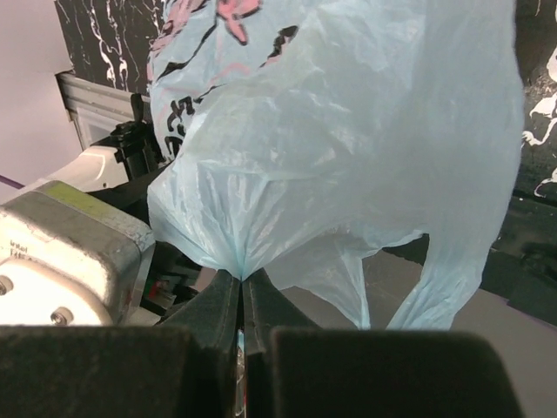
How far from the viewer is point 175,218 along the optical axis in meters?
0.130

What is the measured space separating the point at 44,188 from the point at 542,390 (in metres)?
0.553

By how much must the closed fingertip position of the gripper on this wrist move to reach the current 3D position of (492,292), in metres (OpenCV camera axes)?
(0.254, 0.072, 0.283)

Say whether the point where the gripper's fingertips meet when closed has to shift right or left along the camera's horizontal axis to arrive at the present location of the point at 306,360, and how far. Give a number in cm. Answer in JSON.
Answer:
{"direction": "right", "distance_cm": 2.3}

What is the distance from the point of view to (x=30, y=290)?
10.3cm

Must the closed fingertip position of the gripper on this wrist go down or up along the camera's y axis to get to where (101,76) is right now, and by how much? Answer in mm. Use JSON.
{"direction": "up", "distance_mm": 252}

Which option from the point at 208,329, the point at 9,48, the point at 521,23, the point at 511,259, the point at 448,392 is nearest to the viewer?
the point at 448,392

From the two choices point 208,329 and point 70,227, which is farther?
point 70,227

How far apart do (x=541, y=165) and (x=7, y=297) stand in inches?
15.81

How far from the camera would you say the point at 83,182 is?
41.9 cm

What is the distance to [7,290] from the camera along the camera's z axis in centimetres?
10.4

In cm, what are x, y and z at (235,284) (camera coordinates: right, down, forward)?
(-1.3, 2.2, 10.8)

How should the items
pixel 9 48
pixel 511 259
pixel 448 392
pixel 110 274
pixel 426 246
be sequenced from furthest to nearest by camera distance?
pixel 9 48 → pixel 426 246 → pixel 511 259 → pixel 110 274 → pixel 448 392

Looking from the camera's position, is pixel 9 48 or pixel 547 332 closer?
pixel 547 332

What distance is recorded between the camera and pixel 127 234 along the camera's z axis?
0.370 feet

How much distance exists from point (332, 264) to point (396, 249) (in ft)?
1.063

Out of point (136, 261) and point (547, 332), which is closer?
point (136, 261)

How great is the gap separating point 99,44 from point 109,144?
0.784 feet

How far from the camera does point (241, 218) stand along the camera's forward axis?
4.86 inches

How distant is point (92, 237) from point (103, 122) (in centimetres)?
68.8

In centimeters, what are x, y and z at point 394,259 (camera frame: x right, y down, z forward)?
(14.3, 6.3, 48.1)

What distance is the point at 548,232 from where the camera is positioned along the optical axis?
1.226 feet

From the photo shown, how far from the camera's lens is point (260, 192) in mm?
126

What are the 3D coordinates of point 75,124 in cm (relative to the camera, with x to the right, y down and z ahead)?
(-43.3, -17.9, 76.8)

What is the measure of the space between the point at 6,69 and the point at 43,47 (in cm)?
7.9

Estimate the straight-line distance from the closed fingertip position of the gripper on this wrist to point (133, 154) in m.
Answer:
0.376

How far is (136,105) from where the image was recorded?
0.614 m
